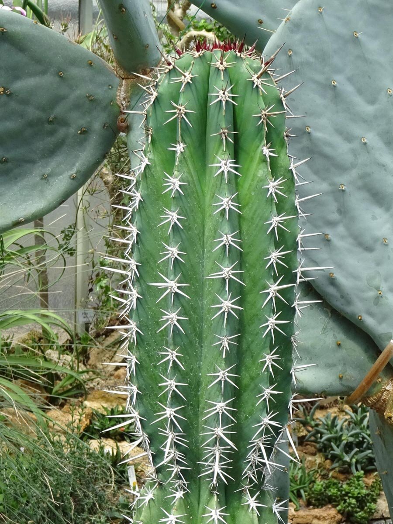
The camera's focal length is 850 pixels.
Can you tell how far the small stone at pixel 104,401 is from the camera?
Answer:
Around 2.15 metres
